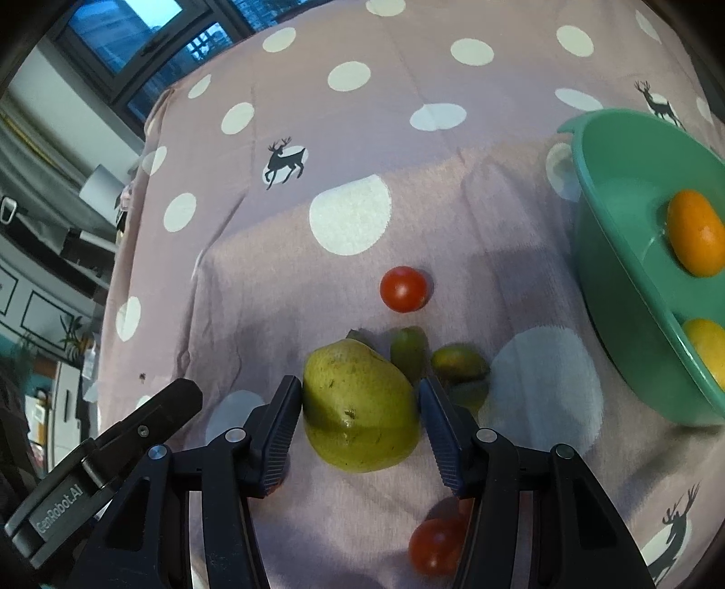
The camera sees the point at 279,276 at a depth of 0.22 meters.
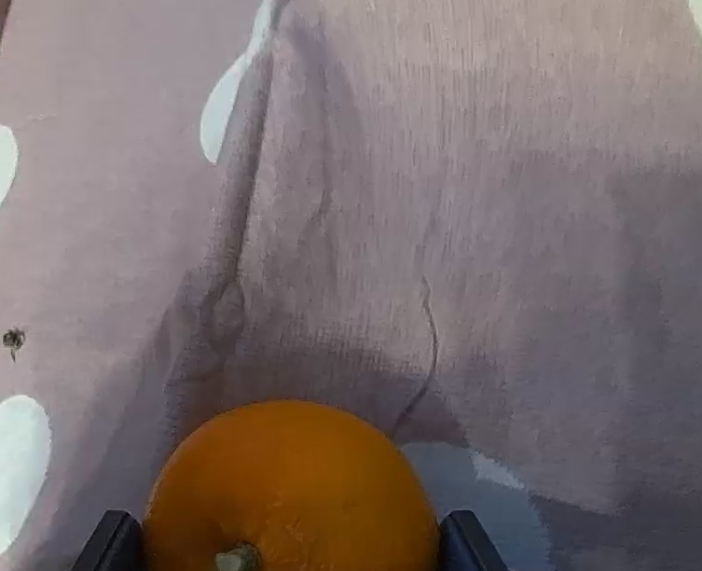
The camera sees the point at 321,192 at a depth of 0.15 meters.
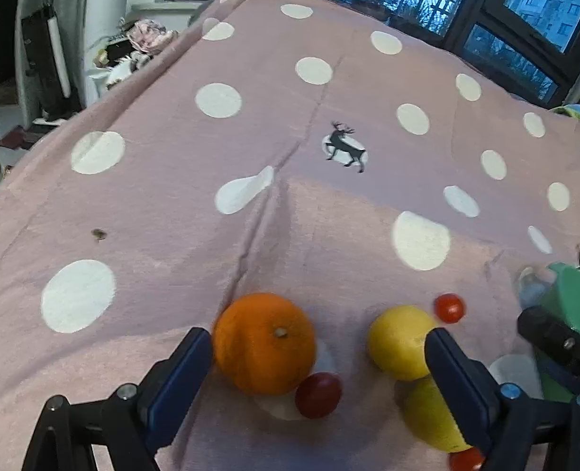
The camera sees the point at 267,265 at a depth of 0.22 meters.
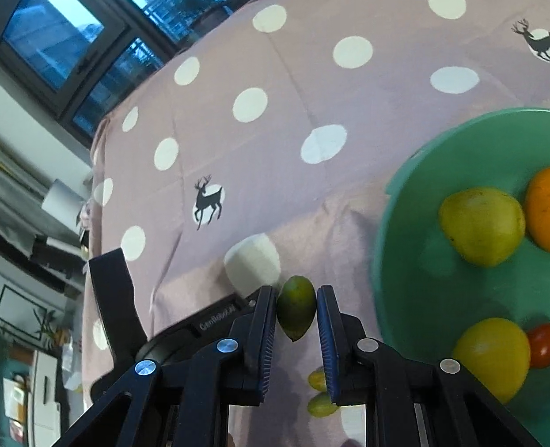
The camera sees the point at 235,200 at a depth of 0.38 meters.
